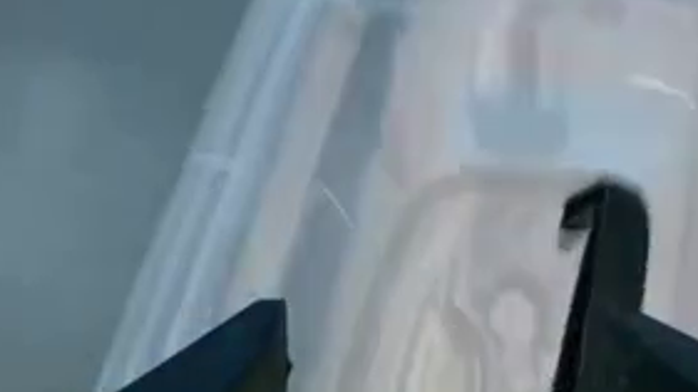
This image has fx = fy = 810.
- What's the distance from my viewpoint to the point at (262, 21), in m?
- I'd estimate 0.440 m.
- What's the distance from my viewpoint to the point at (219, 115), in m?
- I'd estimate 0.418 m.
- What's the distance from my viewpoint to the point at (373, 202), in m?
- I'd estimate 0.381 m.
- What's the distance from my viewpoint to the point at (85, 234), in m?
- I'd estimate 0.400 m.
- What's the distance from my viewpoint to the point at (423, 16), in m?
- I'd estimate 0.420 m.
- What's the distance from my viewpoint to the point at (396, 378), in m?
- I'd estimate 0.343 m.
